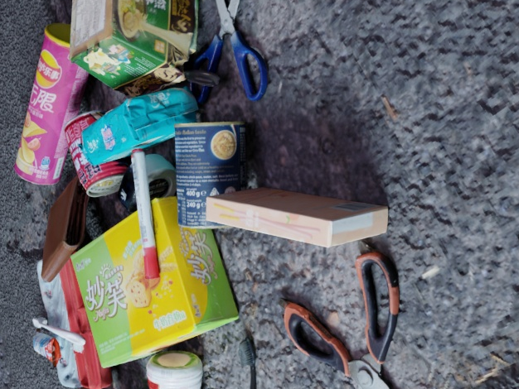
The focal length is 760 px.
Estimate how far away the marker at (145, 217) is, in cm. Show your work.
Edges: (136, 148), (154, 285)
Physical size parallel to the image plane ~ 15.3 cm
Size in the image = sqrt((154 - 136)**2 + (285 - 148)**2) = 138 px
Distance = focal length * physical size / size in the image = 760 * 15.3 / 138 = 84.3 cm
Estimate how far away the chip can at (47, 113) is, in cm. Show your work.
Edges: (69, 25), (34, 183)
Physical size parallel to the image plane ~ 22.1 cm
Size in the image = sqrt((69 - 34)**2 + (183 - 25)**2) = 162 px
Distance = focal length * physical size / size in the image = 760 * 22.1 / 162 = 103.7 cm
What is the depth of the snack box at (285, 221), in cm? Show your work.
Edges: (206, 203), (386, 231)
Physical size parallel to the image plane ~ 17.4 cm
Size in the image = sqrt((386 - 206)**2 + (231 - 203)**2) = 182 px
Distance = focal length * physical size / size in the image = 760 * 17.4 / 182 = 72.7 cm
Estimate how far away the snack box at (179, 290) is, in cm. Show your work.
Edges: (130, 214), (172, 345)
Physical size parallel to the image plane ~ 16.8 cm
Size in the image = sqrt((172 - 130)**2 + (345 - 214)**2) = 138 px
Distance = focal length * physical size / size in the image = 760 * 16.8 / 138 = 92.5 cm
